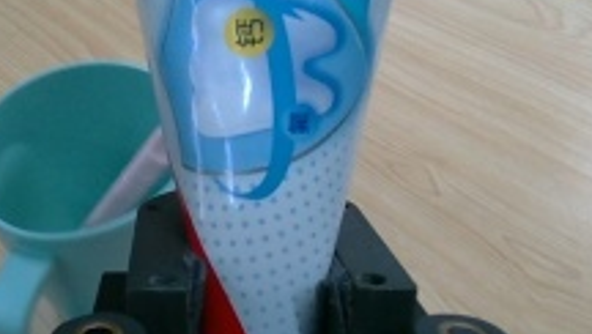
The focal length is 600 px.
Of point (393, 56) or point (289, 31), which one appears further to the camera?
point (393, 56)

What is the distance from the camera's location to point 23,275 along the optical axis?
0.18 m

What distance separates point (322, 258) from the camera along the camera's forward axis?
0.08m

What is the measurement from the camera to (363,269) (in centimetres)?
7.6

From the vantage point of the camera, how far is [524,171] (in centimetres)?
34.4

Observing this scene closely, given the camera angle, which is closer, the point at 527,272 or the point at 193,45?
the point at 193,45

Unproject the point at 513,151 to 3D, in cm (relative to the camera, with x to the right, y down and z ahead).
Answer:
(11.6, -0.7, 35.2)

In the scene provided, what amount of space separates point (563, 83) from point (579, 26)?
60mm

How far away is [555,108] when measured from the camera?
1.233ft

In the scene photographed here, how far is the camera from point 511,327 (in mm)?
283

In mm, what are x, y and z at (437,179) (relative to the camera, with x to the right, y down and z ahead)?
(73, 7, 337)

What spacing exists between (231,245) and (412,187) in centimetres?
26.6

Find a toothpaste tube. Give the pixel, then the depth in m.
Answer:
(261, 110), 0.071 m

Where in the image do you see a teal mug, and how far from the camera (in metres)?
(64, 193), 0.258 metres

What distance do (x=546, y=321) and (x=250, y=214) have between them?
0.25 m

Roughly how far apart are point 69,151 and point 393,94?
0.20 m

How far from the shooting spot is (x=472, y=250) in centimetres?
30.8

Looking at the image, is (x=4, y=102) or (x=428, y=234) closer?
(x=4, y=102)

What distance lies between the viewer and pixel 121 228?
186mm
